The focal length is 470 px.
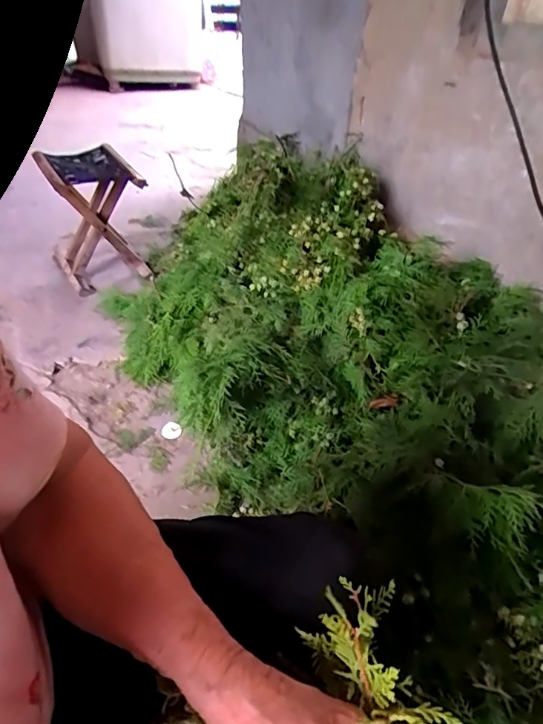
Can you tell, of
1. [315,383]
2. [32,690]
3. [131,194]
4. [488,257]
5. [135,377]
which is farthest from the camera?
[131,194]

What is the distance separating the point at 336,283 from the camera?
980 millimetres

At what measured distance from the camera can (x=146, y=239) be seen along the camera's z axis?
1.688 metres

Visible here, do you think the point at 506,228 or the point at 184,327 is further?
the point at 184,327

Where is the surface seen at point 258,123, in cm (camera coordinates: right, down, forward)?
(-5.0, -91.3, 181.0)

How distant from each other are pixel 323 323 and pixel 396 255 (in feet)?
0.682

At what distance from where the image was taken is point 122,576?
0.978 ft

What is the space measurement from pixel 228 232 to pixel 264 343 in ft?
1.055

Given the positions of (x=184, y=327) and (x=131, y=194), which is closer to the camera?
(x=184, y=327)

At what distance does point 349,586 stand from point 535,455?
0.526m

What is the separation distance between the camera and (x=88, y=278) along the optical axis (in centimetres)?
141.4

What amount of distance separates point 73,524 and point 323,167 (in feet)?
3.456

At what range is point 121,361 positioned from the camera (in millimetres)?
1207

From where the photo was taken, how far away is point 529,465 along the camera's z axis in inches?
28.39

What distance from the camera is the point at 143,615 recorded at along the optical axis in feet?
0.947

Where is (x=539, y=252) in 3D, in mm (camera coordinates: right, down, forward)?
(529, -216, 933)

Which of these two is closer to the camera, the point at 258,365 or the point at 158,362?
the point at 258,365

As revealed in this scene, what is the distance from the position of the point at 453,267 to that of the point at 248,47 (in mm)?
1283

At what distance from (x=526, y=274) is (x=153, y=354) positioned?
85.7 cm

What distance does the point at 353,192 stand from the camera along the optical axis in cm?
111.1

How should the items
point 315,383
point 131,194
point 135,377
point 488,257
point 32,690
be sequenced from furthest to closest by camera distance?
point 131,194 > point 135,377 > point 488,257 > point 315,383 > point 32,690

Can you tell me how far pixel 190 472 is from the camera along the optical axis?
3.125 ft

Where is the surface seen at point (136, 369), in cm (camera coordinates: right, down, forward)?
(-33.8, 1.8, 118.8)
